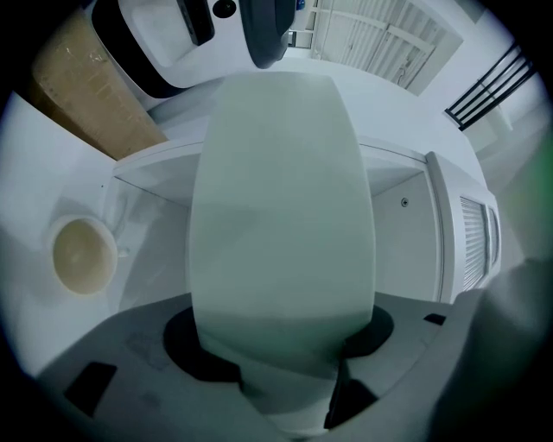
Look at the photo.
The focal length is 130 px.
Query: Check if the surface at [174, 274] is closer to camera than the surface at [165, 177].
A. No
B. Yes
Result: A
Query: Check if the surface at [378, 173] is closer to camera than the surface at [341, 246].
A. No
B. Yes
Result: A
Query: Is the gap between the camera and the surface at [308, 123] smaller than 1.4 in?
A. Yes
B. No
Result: B
